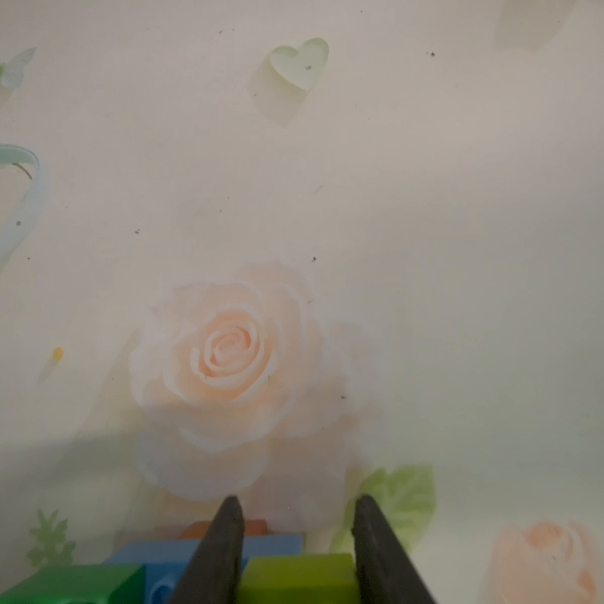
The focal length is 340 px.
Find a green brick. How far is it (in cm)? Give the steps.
Pixel: (281, 580)
Endpoints: (241, 578), (356, 578)
Span in pixels = 356 - 241 = 115 px
Physical span: about 2.6 cm
Distance = focal length * physical span / span in pixels = 340 * 2.6 / 115 = 7.7 cm
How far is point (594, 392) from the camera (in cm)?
13.8
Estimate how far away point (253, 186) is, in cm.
17.9
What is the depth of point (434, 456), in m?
0.14
